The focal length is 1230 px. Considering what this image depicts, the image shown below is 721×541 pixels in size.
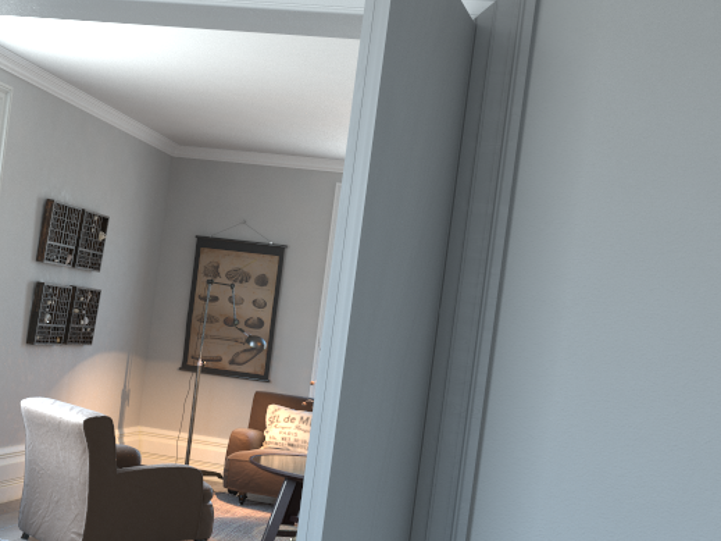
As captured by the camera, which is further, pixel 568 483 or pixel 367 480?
pixel 568 483

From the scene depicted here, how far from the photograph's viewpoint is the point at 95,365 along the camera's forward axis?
913 centimetres

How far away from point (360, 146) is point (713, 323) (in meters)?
0.99

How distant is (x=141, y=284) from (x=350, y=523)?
8015 millimetres

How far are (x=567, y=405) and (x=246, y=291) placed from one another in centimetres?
764

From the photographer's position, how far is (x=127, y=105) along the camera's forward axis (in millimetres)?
8529

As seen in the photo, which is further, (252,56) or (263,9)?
(252,56)

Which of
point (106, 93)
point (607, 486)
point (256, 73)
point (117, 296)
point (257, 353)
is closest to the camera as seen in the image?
point (607, 486)

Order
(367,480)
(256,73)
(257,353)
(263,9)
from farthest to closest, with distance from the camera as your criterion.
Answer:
(257,353) → (256,73) → (263,9) → (367,480)

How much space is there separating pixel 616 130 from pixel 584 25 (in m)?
0.23

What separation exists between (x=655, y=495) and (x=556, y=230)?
59 centimetres

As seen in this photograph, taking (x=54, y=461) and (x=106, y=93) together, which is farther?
(x=106, y=93)

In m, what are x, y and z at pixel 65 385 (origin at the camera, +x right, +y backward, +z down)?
(-2.10, -8.62, 0.82)

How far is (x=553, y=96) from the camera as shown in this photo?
2683 mm

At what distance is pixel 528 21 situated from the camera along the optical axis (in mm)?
2659

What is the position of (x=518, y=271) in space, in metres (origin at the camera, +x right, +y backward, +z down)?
(0.33, -2.67, 0.00)

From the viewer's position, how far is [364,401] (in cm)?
214

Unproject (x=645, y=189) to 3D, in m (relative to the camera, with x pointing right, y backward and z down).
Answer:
(0.59, -2.64, -0.17)

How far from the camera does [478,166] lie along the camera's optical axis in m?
2.68

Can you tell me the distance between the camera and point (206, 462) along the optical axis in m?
10.1

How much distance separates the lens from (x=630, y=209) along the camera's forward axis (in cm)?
264

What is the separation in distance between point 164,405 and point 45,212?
111 inches

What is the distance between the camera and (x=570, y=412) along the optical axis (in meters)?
2.63
